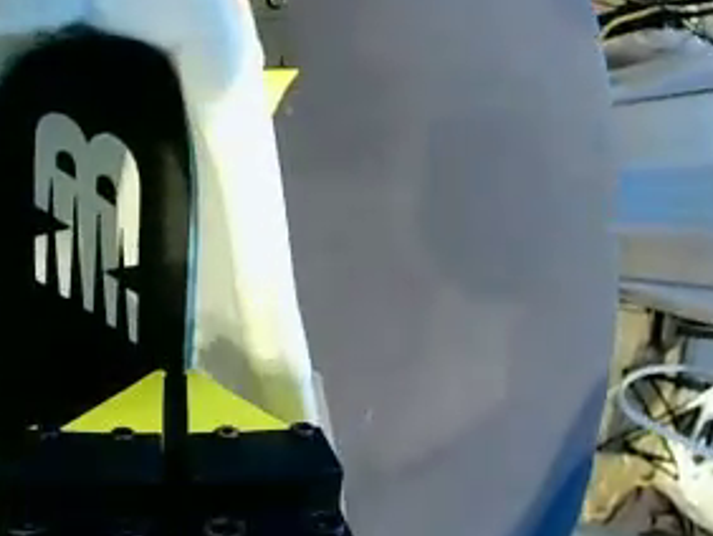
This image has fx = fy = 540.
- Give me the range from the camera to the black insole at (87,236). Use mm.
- Around 123 mm
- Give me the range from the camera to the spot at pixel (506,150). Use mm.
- Around 267 mm
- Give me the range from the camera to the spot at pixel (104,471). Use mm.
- Around 76 mm
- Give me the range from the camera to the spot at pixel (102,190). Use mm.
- Around 122 mm
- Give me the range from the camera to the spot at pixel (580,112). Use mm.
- Around 308 mm
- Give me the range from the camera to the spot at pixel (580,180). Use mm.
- Around 311 mm
